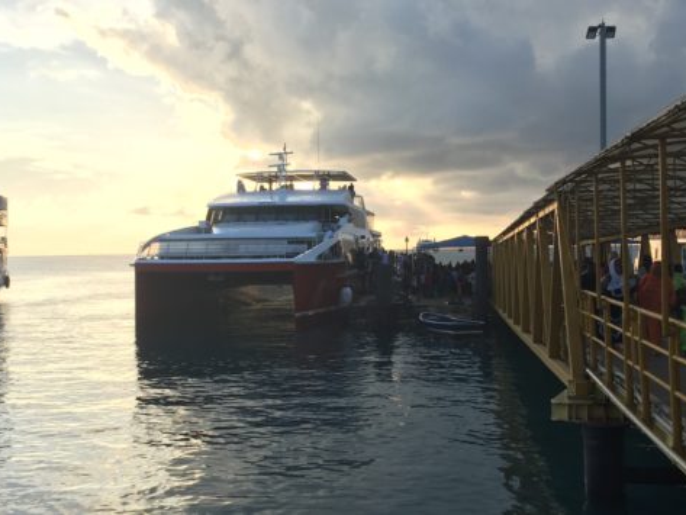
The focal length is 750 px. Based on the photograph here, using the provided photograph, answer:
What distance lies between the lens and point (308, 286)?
3087 centimetres

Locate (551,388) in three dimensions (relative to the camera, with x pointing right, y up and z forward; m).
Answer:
(5.26, -3.30, 19.49)

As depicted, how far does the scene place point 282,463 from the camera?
40.8 ft

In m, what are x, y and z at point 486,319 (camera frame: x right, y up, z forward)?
(5.72, -2.50, 30.71)

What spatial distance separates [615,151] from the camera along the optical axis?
8.26 metres

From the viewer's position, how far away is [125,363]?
79.4ft

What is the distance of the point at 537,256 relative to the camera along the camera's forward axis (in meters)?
14.9

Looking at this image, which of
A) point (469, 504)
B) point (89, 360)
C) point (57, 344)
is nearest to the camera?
point (469, 504)

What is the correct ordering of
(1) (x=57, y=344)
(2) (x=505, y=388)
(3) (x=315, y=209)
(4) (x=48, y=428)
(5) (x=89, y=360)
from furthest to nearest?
(3) (x=315, y=209), (1) (x=57, y=344), (5) (x=89, y=360), (2) (x=505, y=388), (4) (x=48, y=428)

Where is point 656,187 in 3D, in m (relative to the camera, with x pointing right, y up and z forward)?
(5.25, 1.17, 13.10)

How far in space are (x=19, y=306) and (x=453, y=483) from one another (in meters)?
50.9

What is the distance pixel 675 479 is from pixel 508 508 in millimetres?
2226

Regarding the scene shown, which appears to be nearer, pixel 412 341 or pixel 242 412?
pixel 242 412

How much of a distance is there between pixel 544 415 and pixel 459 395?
2.52 m

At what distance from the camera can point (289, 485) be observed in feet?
37.2

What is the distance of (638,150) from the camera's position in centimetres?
839

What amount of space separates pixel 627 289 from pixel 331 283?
24212 millimetres

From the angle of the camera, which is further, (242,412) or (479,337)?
(479,337)

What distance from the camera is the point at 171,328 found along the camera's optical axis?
33117mm

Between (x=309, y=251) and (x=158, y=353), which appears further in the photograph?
(x=309, y=251)

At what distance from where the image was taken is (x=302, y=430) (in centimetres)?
1472

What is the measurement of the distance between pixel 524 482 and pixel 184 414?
7.66 meters

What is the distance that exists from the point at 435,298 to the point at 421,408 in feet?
70.2
